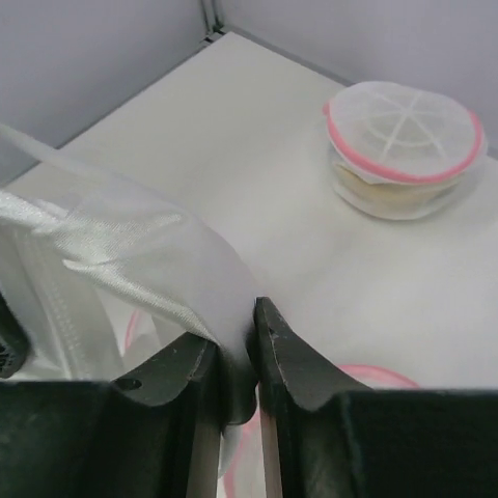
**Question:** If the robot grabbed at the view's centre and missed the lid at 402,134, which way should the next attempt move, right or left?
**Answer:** right

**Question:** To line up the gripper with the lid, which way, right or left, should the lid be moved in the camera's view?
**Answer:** left

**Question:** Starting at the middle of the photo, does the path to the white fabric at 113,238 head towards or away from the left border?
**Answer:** towards

